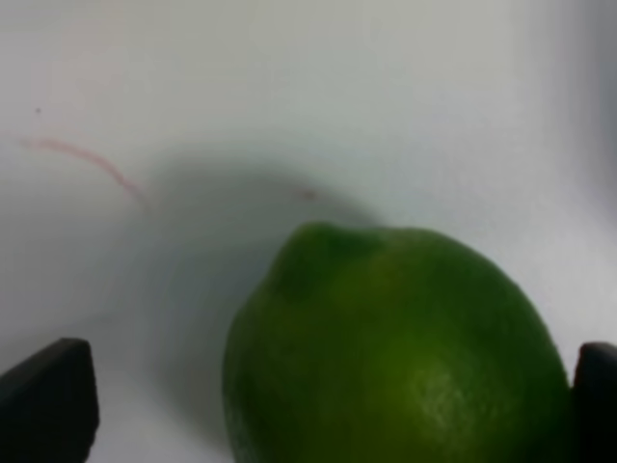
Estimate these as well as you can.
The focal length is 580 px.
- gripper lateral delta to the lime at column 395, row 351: Right by 0.9 centimeters
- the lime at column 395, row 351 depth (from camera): 9.0 centimeters
